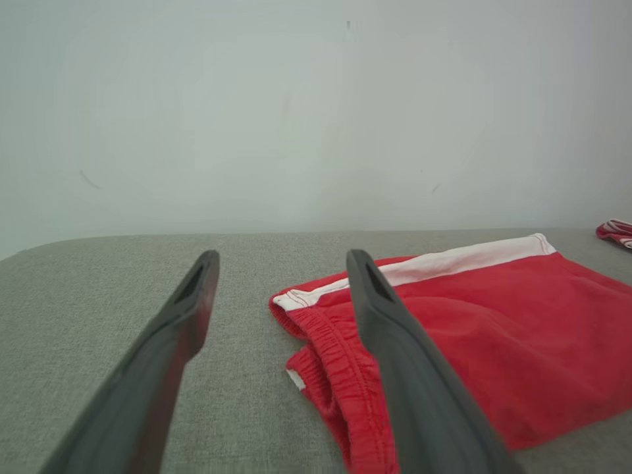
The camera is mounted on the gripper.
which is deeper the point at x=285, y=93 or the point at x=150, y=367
the point at x=285, y=93
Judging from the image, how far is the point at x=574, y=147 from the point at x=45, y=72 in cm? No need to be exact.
77 cm
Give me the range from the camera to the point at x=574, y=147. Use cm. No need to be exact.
54 cm
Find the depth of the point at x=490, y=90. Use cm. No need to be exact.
47 cm
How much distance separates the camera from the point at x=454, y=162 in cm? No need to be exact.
51 cm
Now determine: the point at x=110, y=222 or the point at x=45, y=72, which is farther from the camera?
the point at x=110, y=222
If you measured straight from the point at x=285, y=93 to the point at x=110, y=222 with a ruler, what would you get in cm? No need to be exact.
32 cm
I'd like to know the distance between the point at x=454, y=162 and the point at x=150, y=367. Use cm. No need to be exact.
53 cm
